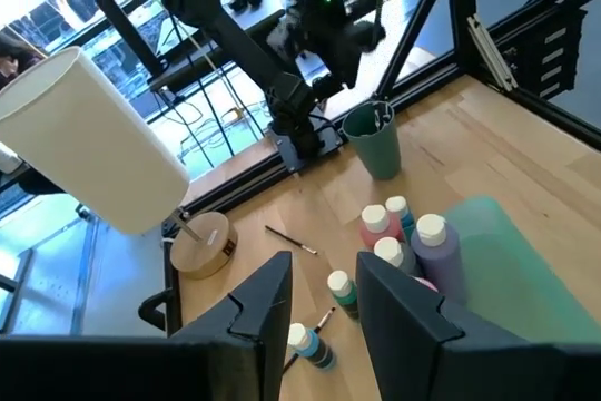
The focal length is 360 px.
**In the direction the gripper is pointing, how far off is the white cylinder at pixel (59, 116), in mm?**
340 millimetres.

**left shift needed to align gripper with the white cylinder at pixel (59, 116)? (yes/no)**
Yes.

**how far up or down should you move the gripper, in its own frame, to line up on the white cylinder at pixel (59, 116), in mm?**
Up 8 millimetres.

